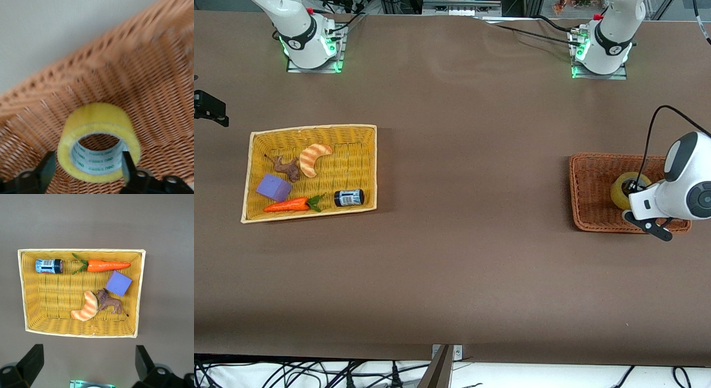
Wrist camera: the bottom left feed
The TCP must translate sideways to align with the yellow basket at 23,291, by 241 millimetres to the left.
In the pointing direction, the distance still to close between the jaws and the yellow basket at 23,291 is 349 millimetres.
